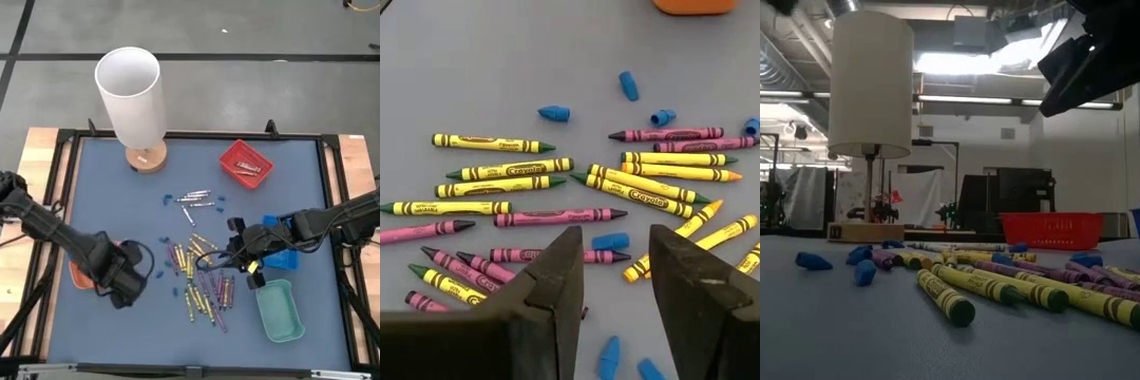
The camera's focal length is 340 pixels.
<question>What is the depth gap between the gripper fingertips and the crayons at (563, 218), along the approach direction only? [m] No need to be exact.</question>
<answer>About 0.12 m</answer>
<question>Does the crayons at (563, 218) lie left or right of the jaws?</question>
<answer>Left</answer>
